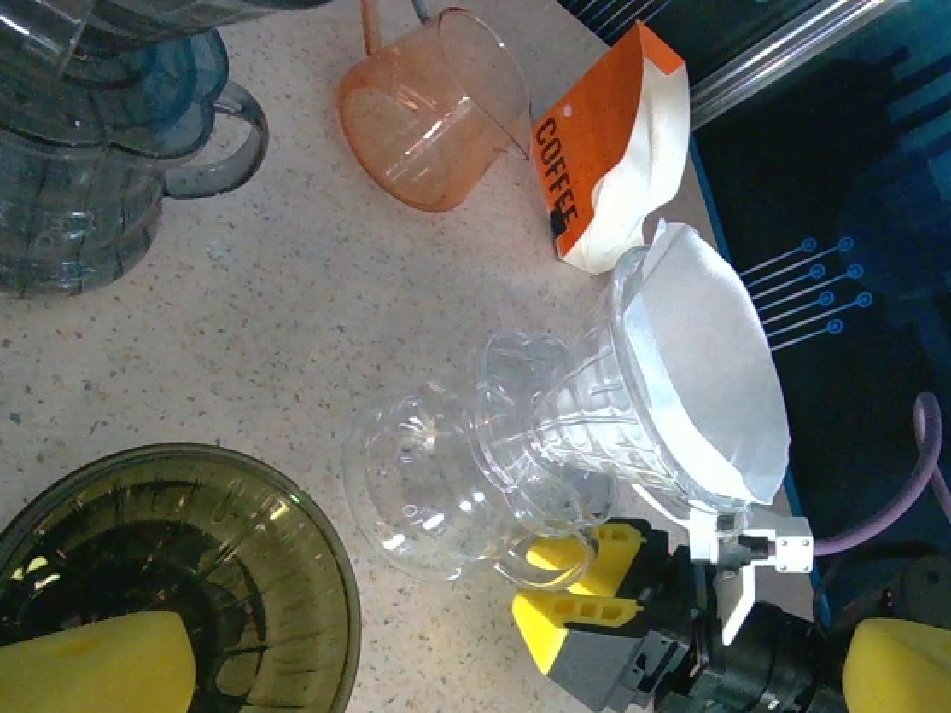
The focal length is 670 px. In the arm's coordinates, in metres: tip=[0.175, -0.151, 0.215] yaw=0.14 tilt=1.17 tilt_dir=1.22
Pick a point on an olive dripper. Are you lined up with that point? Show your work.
Olive dripper: at (217, 562)
Going straight down, the gripper lands at: (59, 702)
Gap right in the picture ≈ 0.022 m
Gap up in the picture ≈ 0.043 m
Picture right, in the arm's axes = (cos(yaw), sin(yaw)) = (cos(0.14), sin(0.14)) = (0.990, 0.140)
Picture up, in the arm's axes = (-sin(yaw), cos(yaw)) = (-0.140, 0.990)
Move = gap right * picture right + gap up * picture up = 0.022 * (0.990, 0.140) + 0.043 * (-0.140, 0.990) = (0.016, 0.046) m
New position = tip + move = (0.175, -0.151) + (0.016, 0.046) = (0.191, -0.105) m
Length of the move = sqrt(0.016^2 + 0.046^2) = 0.049 m
Lined up (within 0.02 m)? 0.049 >= 0.02, so no
